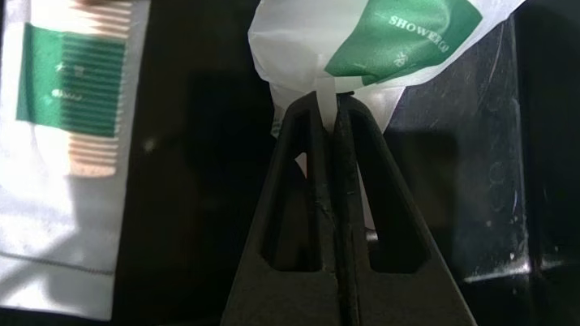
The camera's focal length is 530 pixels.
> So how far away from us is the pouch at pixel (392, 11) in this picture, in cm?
About 10.6 cm from the camera.
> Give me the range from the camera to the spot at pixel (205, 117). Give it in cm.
15.6 cm, roughly.
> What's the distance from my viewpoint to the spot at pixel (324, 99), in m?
Roughly 0.116 m.
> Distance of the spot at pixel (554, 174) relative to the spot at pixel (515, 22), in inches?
That's roughly 1.8 in.
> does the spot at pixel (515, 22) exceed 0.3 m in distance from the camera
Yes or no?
No.
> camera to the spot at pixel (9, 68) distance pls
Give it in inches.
About 5.8 in from the camera.
